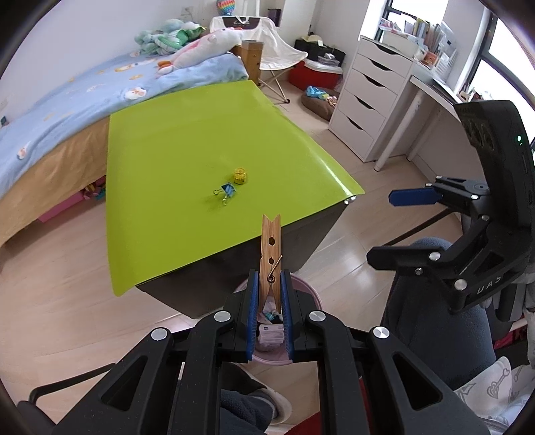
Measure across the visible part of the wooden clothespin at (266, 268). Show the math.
Actual size: about 1.3 cm
Opposite edges: (259, 268), (280, 268)
Apparent size = 280 - 259 = 21 px
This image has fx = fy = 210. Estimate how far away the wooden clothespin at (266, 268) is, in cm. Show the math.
Depth = focal length * actual size / apparent size = 210 * 1.3 / 21 = 13.0 cm
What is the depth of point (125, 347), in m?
0.452
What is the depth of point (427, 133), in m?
0.997
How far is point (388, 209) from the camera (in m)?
0.913
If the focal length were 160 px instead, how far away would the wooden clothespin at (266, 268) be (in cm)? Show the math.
Depth = focal length * actual size / apparent size = 160 * 1.3 / 21 = 9.9 cm
